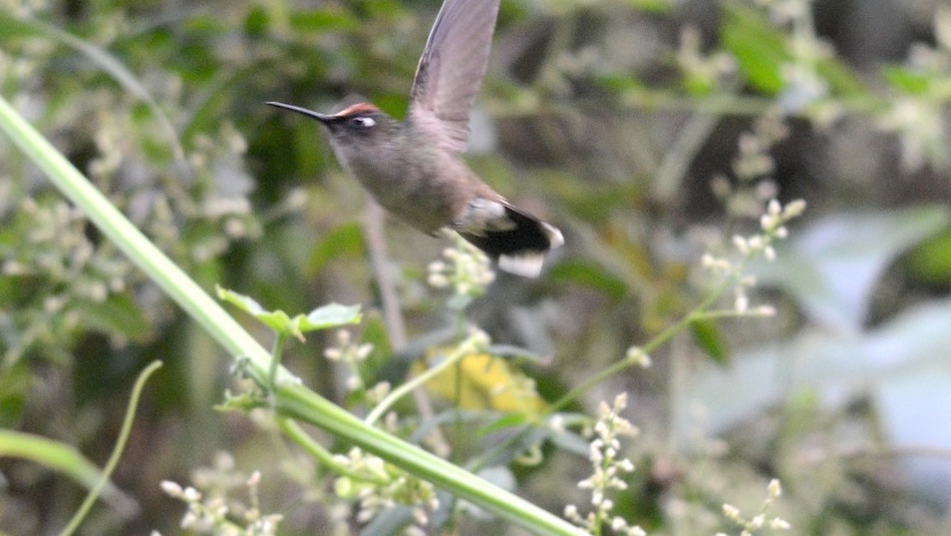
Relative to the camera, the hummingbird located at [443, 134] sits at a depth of 39.2 cm.
